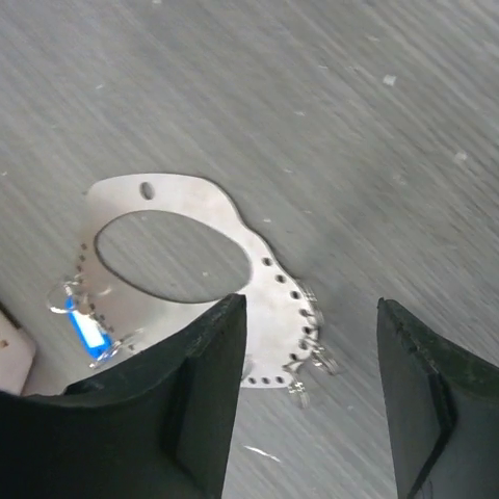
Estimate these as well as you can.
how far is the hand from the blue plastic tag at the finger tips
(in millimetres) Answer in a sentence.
I'd put it at 214 mm.
